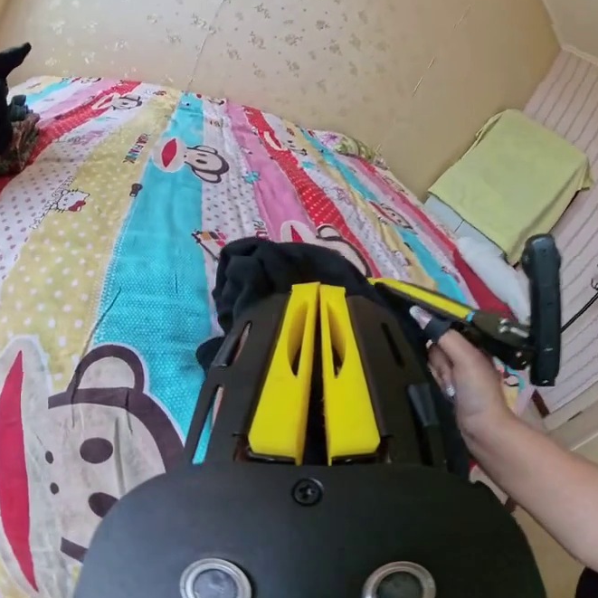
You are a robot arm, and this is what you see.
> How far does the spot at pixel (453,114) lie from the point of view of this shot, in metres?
1.125 metres
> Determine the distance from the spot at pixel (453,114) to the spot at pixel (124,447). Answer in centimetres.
189.3 centimetres
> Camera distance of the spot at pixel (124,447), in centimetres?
11.8 centimetres
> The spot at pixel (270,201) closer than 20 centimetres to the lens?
no
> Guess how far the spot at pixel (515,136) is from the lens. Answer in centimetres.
105.6 centimetres
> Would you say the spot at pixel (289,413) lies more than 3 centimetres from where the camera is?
yes
